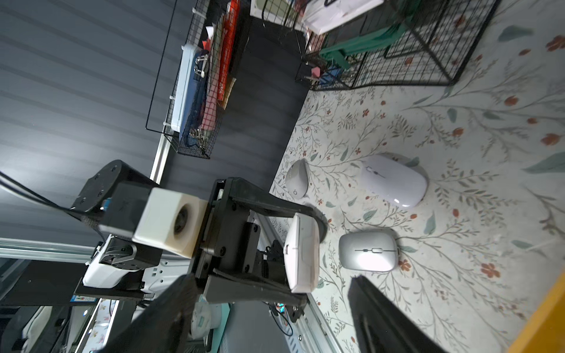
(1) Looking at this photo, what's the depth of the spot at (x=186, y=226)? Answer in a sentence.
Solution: The spot at (x=186, y=226) appears at a camera distance of 13.7 centimeters.
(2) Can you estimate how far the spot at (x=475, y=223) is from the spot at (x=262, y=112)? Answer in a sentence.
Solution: The direct distance between the spot at (x=262, y=112) and the spot at (x=475, y=223) works out to 57.5 centimeters.
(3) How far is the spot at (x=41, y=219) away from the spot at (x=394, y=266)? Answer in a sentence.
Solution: The distance from the spot at (x=41, y=219) to the spot at (x=394, y=266) is 88.8 centimeters.
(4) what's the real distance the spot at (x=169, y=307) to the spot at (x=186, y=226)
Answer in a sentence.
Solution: The direct distance between the spot at (x=169, y=307) and the spot at (x=186, y=226) works out to 6.9 centimeters.
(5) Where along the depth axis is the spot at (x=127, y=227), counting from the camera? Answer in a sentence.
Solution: Measured from the camera, the spot at (x=127, y=227) is 10.9 centimeters away.
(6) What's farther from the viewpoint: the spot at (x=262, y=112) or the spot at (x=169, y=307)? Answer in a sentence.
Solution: Of the spot at (x=262, y=112) and the spot at (x=169, y=307), the more distant from the viewpoint is the spot at (x=262, y=112).
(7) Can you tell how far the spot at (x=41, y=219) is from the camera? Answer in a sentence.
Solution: The range from the camera to the spot at (x=41, y=219) is 56.8 centimeters.
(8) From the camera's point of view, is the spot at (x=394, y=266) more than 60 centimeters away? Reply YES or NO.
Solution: NO
